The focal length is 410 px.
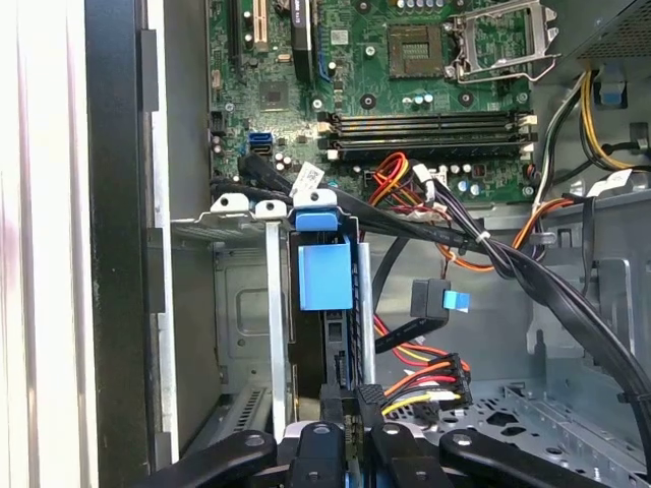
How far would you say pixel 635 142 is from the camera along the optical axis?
315 millimetres

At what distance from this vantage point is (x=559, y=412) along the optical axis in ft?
0.897

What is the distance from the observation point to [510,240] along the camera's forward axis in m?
0.317

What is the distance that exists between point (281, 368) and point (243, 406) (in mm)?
128

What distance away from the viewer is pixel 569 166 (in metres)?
0.316

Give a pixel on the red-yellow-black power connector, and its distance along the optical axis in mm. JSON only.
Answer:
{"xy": [448, 369], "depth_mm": 190}

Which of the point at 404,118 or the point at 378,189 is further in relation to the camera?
the point at 404,118

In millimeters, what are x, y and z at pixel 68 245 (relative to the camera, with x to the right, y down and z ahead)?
(-204, -2, 321)

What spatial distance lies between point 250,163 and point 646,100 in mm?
317

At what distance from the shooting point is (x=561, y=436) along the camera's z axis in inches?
9.10

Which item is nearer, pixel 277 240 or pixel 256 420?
pixel 277 240

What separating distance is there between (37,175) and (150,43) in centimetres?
23.6

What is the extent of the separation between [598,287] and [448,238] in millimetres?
94

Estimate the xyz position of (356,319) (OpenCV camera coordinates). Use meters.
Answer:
(0.014, 0.031, 0.173)

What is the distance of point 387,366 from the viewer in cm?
32.0

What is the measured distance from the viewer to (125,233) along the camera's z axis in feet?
0.477

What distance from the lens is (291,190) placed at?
23.6cm

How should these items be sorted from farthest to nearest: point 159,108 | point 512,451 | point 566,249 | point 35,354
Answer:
point 35,354
point 566,249
point 159,108
point 512,451
